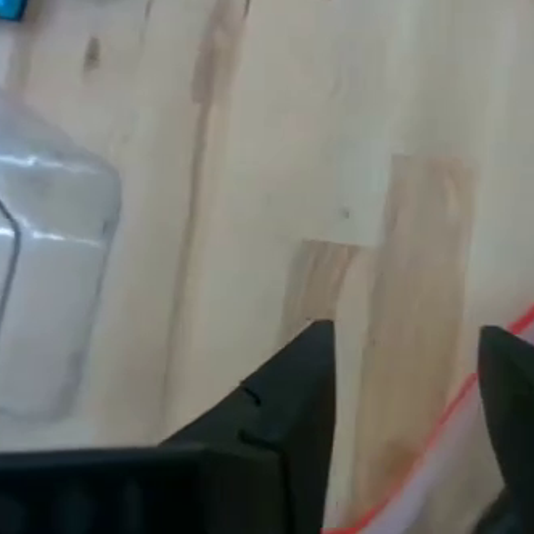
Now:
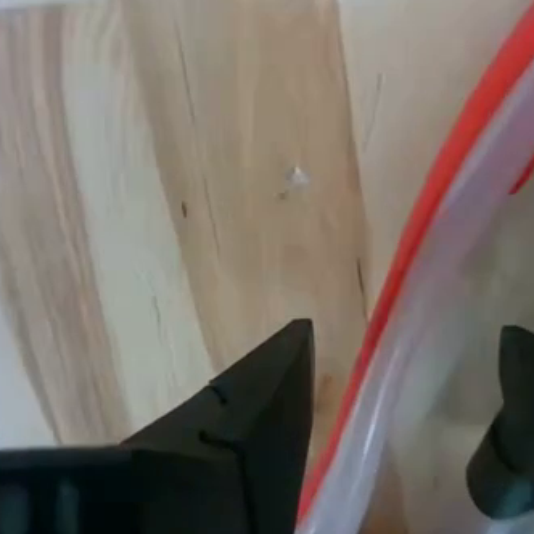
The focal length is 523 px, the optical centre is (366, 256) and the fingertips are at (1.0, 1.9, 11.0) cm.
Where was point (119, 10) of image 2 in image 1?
[377, 255]
